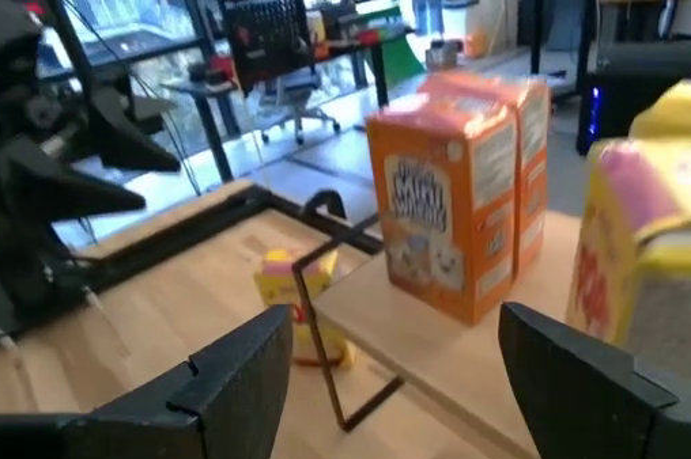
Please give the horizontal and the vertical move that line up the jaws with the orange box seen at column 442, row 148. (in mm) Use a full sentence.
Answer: Getting the TCP in line with the orange box seen at column 442, row 148 takes 30 mm to the right and 24 mm up.
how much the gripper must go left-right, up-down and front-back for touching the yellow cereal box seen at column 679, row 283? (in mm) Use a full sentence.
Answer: Seen from the gripper's frame, the fingertips reach the yellow cereal box seen at column 679, row 283 by moving 70 mm to the right, 8 mm up and 4 mm forward.
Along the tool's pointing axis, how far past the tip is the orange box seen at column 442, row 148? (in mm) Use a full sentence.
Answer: Moving straight along its axis, the tool tip reaches the level of the orange box seen at column 442, row 148 after 124 mm.
